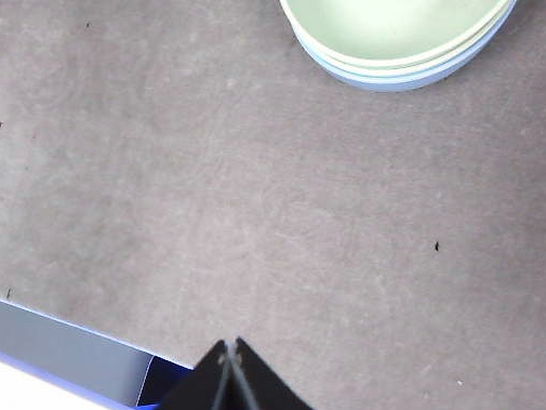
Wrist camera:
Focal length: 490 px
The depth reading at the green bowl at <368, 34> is 34.6 cm.
